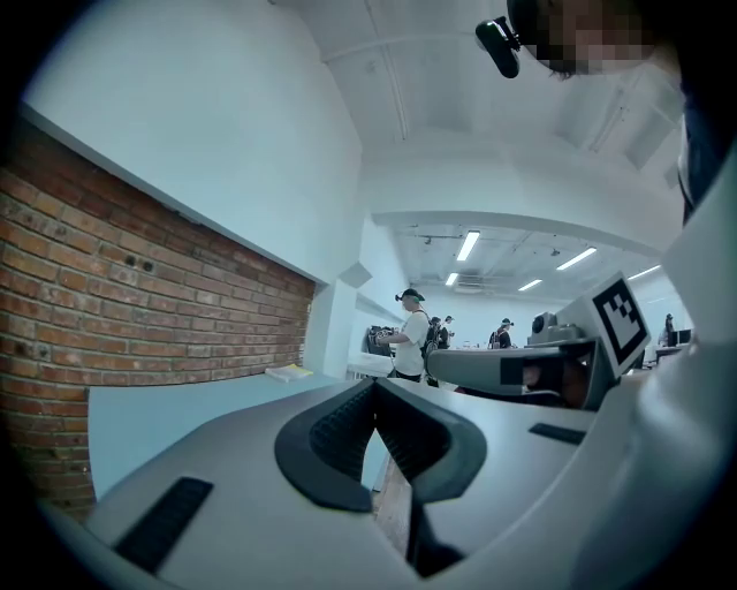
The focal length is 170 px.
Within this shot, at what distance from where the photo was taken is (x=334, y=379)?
3.518 feet

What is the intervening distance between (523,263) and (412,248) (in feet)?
10.480

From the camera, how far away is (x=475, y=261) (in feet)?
13.869

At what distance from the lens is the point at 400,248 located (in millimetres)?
4073

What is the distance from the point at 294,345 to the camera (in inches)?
46.85

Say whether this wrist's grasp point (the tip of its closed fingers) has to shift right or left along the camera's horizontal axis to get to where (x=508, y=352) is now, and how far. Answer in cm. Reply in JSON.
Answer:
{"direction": "right", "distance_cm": 8.7}

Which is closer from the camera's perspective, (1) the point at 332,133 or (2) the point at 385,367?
(1) the point at 332,133

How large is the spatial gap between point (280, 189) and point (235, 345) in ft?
2.781

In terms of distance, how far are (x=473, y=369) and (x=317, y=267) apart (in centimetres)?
117.9

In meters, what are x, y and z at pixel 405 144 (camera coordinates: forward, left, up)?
(1.587, -0.402, 1.658)

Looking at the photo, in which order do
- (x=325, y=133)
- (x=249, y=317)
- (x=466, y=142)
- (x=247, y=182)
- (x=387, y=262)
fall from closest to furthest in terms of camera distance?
(x=247, y=182), (x=249, y=317), (x=325, y=133), (x=466, y=142), (x=387, y=262)

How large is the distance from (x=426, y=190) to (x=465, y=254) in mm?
2495

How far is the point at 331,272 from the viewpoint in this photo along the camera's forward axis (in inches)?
53.18

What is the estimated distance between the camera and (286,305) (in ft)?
3.615

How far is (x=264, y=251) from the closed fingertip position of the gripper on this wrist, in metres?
0.895

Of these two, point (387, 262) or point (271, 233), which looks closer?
point (271, 233)

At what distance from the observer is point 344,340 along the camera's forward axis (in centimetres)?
153.2

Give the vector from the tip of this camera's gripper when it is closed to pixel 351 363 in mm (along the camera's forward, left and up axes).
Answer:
(1522, 187, -647)

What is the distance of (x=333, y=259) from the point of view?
1367 mm

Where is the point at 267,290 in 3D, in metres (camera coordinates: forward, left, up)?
(0.950, 0.609, 0.008)

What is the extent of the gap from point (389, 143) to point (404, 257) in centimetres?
307.2

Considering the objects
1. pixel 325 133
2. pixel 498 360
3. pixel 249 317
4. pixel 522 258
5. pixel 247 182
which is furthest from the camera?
pixel 522 258

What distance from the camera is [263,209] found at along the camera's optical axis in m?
0.710

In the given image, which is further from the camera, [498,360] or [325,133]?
[325,133]

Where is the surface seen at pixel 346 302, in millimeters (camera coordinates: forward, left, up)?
(1527, 212, -90)

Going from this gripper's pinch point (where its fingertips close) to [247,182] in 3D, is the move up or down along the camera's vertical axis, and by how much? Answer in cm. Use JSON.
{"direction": "up", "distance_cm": 53.6}

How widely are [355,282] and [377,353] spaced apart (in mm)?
1513
